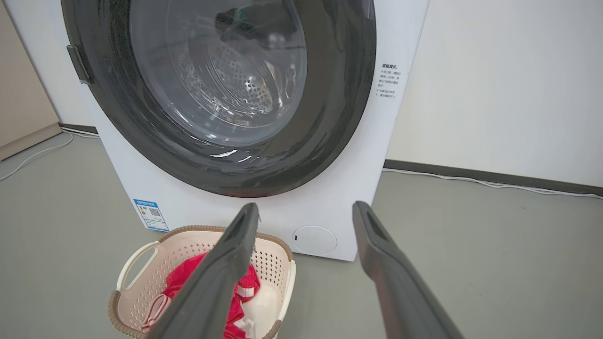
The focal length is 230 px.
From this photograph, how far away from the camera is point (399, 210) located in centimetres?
79.3

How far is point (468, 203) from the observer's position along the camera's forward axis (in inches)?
31.72

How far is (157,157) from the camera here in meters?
0.48

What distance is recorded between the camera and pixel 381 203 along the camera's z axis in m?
0.82

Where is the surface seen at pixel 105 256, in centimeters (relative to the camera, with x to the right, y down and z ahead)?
(-56.4, 19.5, 64.1)

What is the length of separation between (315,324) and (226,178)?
1.204 ft

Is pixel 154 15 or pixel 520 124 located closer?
pixel 154 15

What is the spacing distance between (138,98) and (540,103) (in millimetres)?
1187

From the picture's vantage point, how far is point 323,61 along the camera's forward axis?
1.087 feet

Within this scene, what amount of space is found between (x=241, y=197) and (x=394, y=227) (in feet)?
1.59

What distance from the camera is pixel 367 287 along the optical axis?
56.7 centimetres

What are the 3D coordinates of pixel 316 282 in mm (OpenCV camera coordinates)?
(33, 238, 582)

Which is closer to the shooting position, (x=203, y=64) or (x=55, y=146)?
(x=203, y=64)

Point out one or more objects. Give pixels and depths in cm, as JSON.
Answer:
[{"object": "basket", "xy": [273, 263], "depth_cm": 52.1}]

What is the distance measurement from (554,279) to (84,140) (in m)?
2.00

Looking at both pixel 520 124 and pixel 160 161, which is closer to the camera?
pixel 160 161

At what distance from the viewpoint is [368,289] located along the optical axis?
1.846ft

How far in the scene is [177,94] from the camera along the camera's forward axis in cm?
46.0
